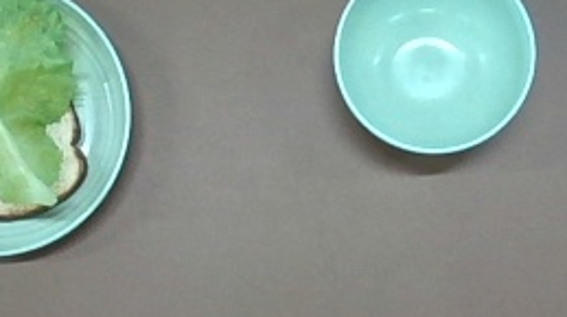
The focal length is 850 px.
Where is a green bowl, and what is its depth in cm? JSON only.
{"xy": [436, 36], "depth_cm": 60.4}
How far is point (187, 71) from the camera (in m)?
0.621
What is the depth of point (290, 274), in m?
0.619
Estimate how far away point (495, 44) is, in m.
0.589
